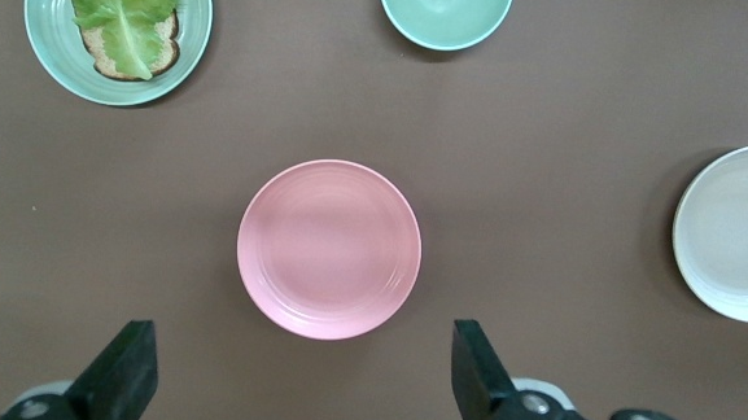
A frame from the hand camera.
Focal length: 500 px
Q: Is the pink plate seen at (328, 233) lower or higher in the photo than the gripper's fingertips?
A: higher
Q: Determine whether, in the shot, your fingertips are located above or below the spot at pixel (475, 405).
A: above
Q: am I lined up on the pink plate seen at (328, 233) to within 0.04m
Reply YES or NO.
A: NO
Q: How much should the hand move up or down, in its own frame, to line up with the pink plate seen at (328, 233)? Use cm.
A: down 7.6
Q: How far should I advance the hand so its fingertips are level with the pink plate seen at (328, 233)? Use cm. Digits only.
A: 39.6
